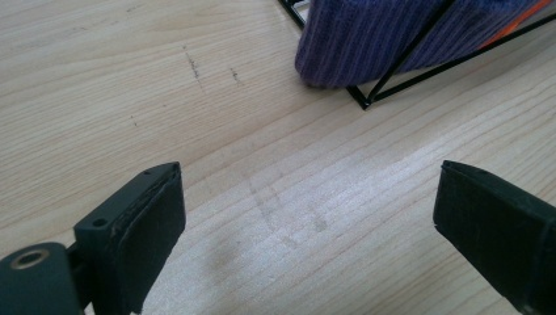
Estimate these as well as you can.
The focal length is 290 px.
closest to cam between the surface at (47, 34) and the surface at (388, 196)?
surface at (388, 196)

Compare the depth of the surface at (156, 268) and the surface at (405, 91). Which is farther?
surface at (405, 91)

Depth of the surface at (302, 252) from the viewer in inches?
5.1

Camera distance of the surface at (500, 126) in inches?
6.1

the surface at (294, 120) further than 3 inches from cam
Yep.

